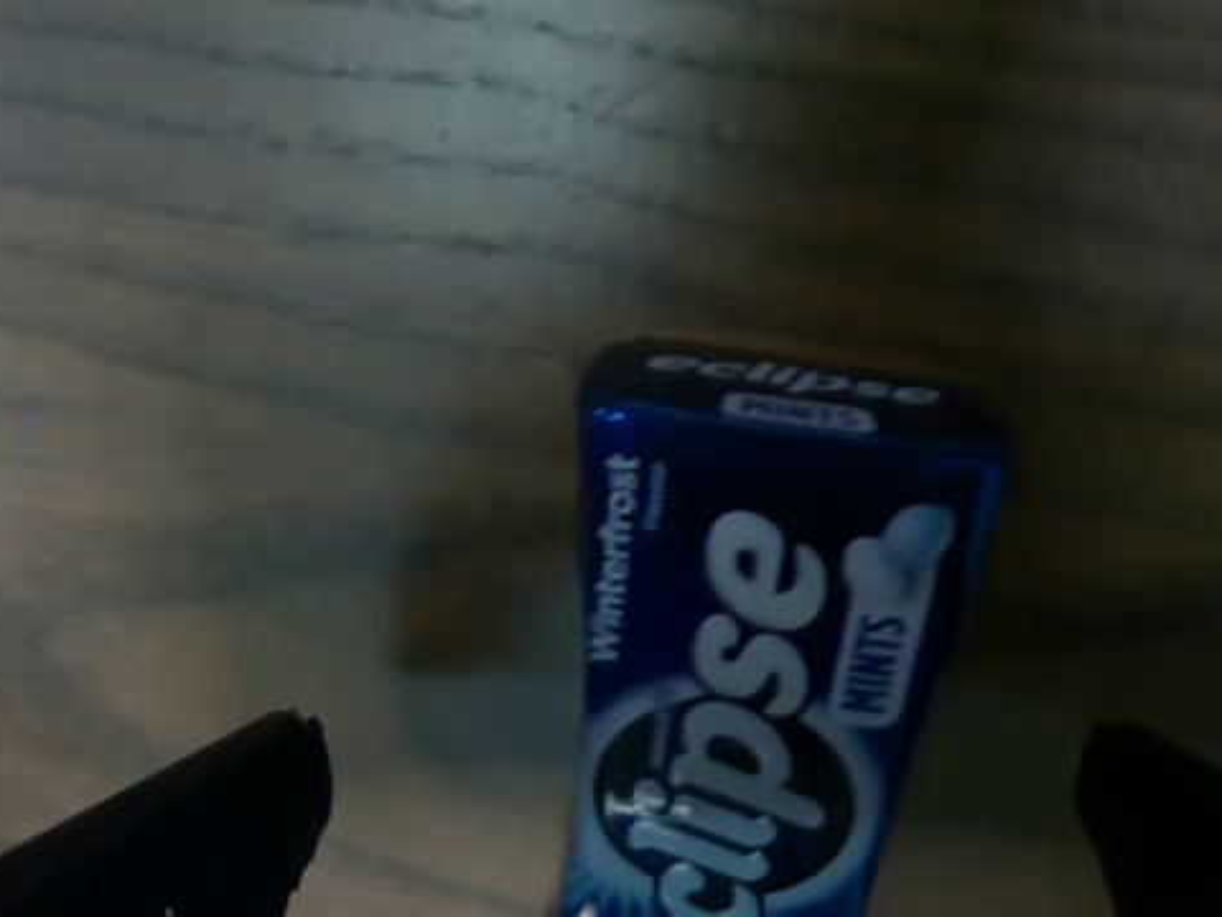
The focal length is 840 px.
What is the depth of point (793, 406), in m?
0.074
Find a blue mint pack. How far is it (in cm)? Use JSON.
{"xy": [793, 485], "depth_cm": 7.1}
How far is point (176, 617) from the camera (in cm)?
11.0
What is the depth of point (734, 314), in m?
0.090
